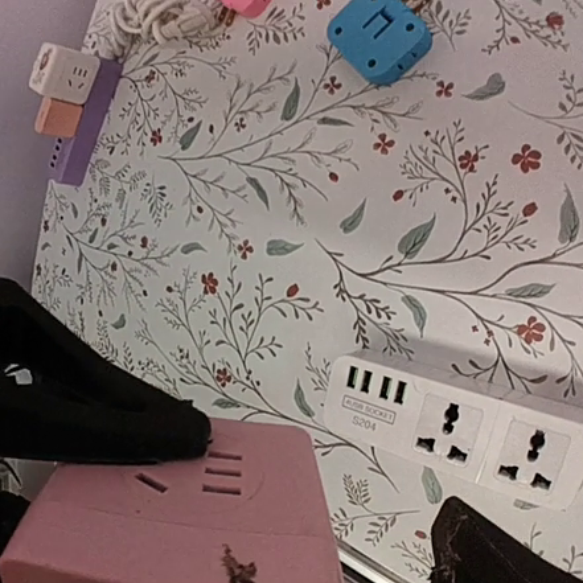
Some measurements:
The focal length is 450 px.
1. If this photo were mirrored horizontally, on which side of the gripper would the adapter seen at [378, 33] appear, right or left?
left
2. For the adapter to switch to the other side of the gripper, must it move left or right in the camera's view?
left
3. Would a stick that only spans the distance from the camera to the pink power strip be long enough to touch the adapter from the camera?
no
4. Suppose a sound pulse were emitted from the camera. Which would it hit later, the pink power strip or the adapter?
the adapter
